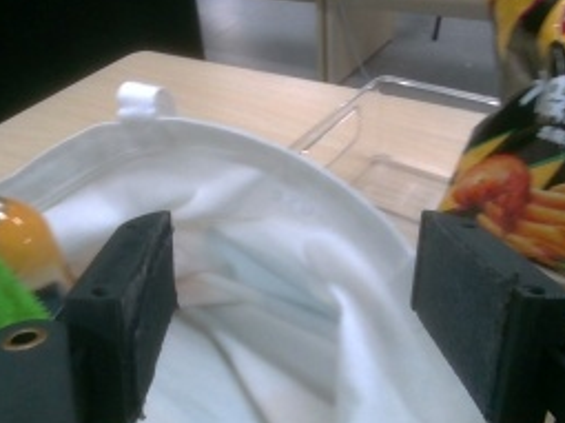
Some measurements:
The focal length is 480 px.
Q: pixel (x=362, y=23) further from lens than the white rim cloth @ (x=315, y=315)
Reply YES or NO.
A: YES
Q: How far back from the lens is pixel (x=233, y=14) in cm? Number only.
A: 255.2
Q: Depth-wise, pixel (x=266, y=368) or pixel (x=506, y=326): which comes first?
A: pixel (x=506, y=326)
Q: does pixel (x=3, y=94) sit closer to the lens than pixel (x=286, y=242) does
Reply YES or NO.
A: NO
Q: How far does pixel (x=552, y=189) lie from the point of view of this shot in cm? Number only.
A: 26.5
Q: How far from pixel (x=362, y=23) is the white rim cloth @ (x=315, y=315) in cm? Number only.
A: 179.0
